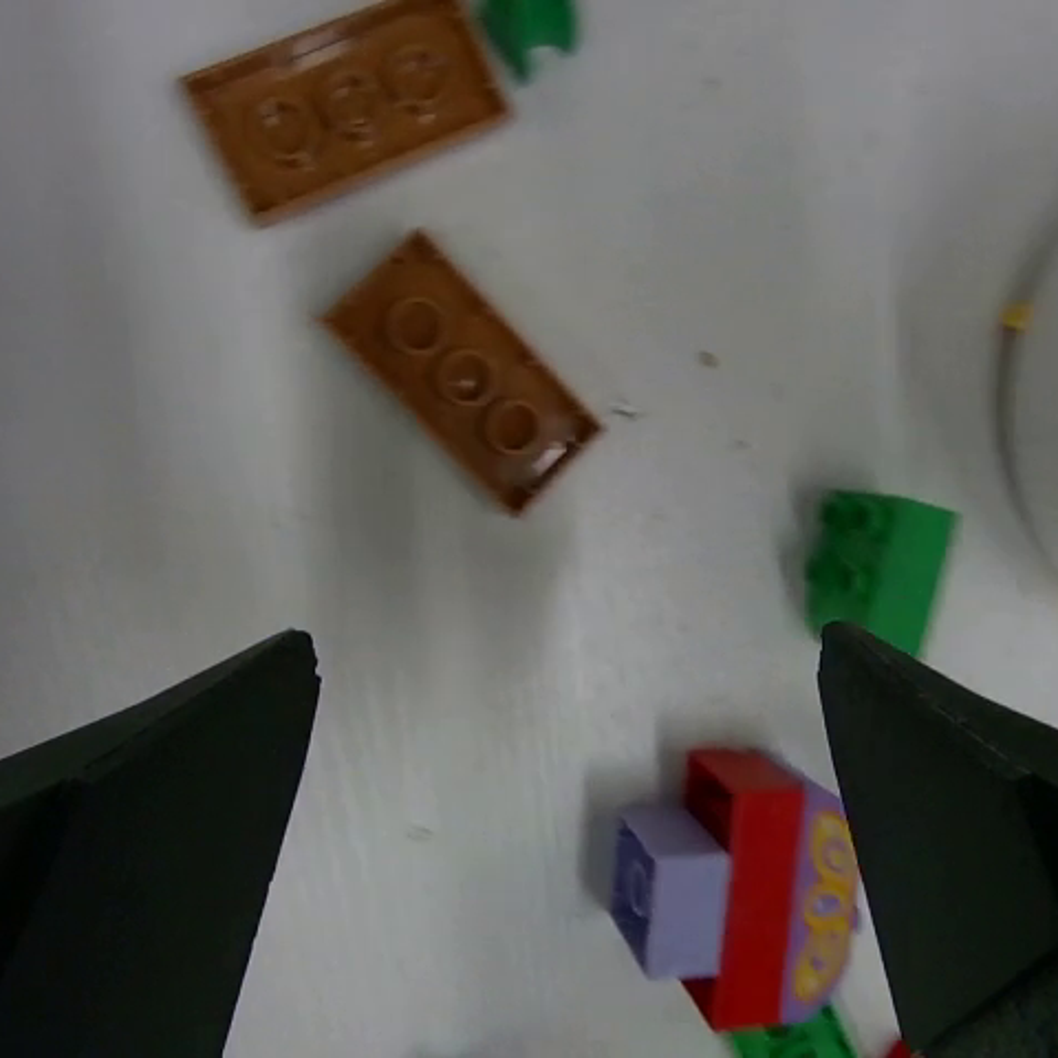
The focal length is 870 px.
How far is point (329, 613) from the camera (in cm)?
21.0
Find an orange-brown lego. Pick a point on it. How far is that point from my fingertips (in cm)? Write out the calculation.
Where the fingertips would meet: pixel (566, 648), depth ≈ 14.9 cm
Orange-brown lego: pixel (336, 104), depth ≈ 19.0 cm
Ahead = object depth − fingertip depth = 19.0 − 14.9 = 4.1 cm
Right of the fingertips ≈ -5.2 cm
Down from the fingertips ≈ -11.4 cm
Total distance = √(ahead² + right² + down²) = √(4.1² + (-5.2)² + (-11.4)²) = 13.2 cm
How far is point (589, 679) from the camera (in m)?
0.231
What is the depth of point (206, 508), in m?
0.199
